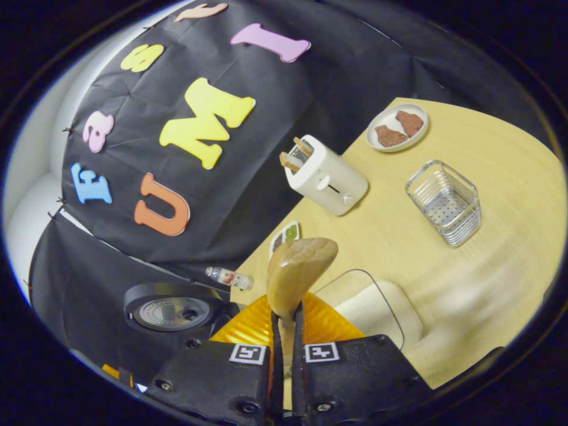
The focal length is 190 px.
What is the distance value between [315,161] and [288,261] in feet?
1.14

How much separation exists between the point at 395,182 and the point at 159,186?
2.992 ft

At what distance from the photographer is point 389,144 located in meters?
0.42

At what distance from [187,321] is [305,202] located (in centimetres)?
56.8

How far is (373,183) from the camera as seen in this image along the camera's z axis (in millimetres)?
435

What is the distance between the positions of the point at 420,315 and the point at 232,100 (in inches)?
34.35

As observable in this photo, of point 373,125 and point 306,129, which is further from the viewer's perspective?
point 306,129

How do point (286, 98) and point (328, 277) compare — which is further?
point (286, 98)

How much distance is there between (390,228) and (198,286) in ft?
1.38

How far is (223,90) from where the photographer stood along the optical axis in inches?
21.98

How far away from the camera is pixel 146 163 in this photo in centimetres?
67.7

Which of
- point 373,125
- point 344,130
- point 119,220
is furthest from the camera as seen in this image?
point 119,220

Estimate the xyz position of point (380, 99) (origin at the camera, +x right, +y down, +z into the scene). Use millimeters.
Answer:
(404, -539, 578)

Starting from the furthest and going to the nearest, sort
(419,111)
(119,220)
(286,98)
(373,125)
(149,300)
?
(119,220) → (286,98) → (373,125) → (419,111) → (149,300)

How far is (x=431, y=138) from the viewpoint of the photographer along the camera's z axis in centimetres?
31.4

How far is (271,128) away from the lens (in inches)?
25.89

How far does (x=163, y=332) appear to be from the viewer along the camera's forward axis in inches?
12.78

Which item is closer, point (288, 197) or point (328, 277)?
point (328, 277)

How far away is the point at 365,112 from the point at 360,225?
560 mm

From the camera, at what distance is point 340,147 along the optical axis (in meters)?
0.71

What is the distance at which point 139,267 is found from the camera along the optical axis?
728 millimetres

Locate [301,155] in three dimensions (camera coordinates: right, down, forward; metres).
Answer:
(0.047, -0.175, 0.492)

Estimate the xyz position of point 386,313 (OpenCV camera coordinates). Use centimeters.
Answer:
(16.7, 18.3, 23.4)
